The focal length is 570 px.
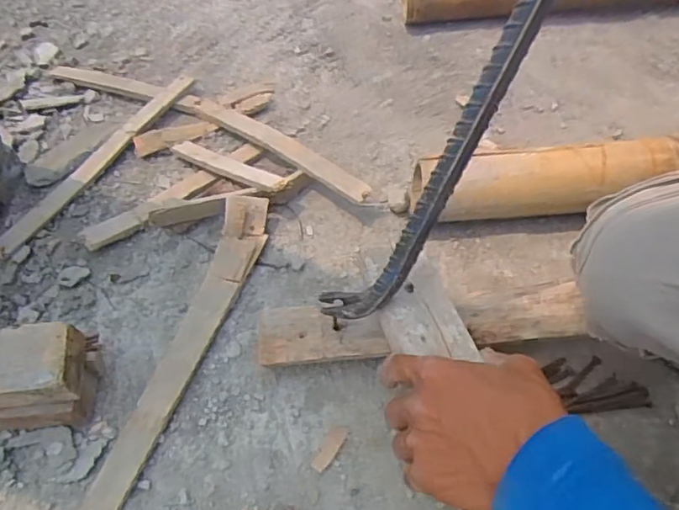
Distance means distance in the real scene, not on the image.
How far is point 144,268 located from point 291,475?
0.861 ft

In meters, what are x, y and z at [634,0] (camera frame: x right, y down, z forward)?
(0.380, -0.327, 0.738)

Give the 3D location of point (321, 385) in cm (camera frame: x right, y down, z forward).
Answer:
(-1.6, 11.5, 50.8)

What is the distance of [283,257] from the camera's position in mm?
588

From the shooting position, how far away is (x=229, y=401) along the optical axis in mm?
507

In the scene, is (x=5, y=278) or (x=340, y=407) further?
(x=5, y=278)

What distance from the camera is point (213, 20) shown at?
835mm

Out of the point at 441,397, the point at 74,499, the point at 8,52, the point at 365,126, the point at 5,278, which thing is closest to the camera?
the point at 441,397

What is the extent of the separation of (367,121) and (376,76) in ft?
0.27

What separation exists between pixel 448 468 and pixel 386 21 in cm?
64.1

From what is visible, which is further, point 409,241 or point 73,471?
point 73,471

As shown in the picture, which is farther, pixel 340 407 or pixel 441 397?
pixel 340 407

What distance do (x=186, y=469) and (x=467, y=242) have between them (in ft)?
1.11

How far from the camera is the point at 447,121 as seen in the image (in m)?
0.68

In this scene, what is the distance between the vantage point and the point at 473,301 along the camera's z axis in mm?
506

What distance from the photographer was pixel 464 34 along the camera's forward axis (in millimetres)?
759

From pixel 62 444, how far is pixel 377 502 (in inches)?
10.51

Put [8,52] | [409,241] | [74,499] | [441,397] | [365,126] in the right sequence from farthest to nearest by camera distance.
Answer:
[8,52]
[365,126]
[74,499]
[409,241]
[441,397]

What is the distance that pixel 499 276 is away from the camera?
1.834ft

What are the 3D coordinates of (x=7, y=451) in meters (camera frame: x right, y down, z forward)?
(-0.283, 0.167, 0.489)

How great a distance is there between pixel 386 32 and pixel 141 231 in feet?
1.39

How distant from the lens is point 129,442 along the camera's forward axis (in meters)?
0.48

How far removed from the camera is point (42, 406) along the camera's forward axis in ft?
1.53
